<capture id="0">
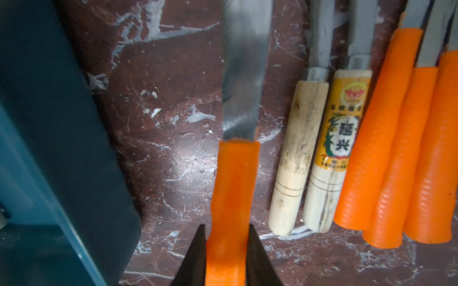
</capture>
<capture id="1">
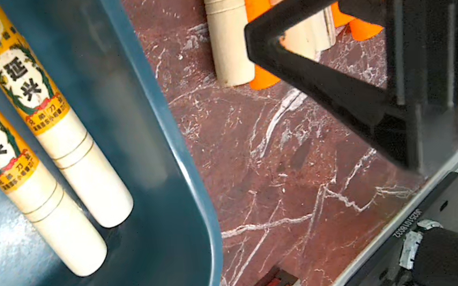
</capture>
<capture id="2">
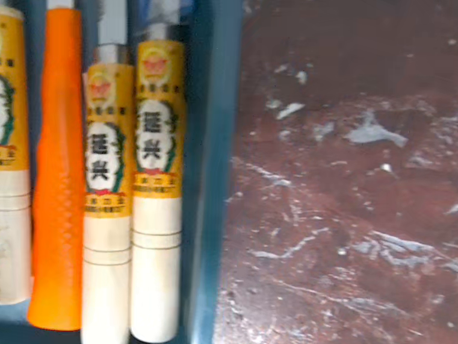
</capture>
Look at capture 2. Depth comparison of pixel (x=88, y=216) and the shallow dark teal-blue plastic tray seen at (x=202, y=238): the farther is pixel (x=88, y=216).
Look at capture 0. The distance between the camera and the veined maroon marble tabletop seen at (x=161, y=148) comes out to 15.5 centimetres.
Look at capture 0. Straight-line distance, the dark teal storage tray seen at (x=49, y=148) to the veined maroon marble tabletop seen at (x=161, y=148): 7.5 centimetres.
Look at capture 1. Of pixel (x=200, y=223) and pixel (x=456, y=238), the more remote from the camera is pixel (x=456, y=238).
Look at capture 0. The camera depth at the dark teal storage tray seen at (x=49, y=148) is 8.9 centimetres.
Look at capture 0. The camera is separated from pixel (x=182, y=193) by 17.2 centimetres.
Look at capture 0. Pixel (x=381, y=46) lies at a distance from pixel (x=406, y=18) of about 1.7 centimetres.
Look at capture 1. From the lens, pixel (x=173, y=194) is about 18.7 centimetres away.
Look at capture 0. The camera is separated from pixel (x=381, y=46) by 11.3 centimetres.
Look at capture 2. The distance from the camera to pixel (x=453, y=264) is 21.3 centimetres.
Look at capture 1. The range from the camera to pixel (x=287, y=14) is 15.3 centimetres.
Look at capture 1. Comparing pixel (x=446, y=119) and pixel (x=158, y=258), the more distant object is pixel (x=158, y=258).
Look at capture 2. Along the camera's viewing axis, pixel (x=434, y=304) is 21.5 centimetres out.
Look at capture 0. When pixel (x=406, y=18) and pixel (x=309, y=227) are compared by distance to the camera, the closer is pixel (x=406, y=18).
